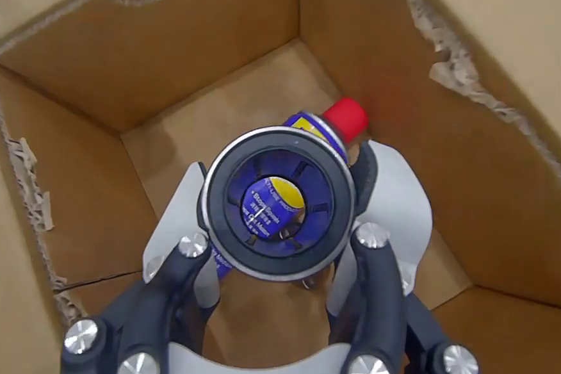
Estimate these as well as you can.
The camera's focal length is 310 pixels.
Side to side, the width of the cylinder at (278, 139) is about 4.7 centimeters.
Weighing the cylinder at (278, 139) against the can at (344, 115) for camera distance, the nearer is the cylinder.
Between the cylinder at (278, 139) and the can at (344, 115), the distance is 18.3 centimeters.
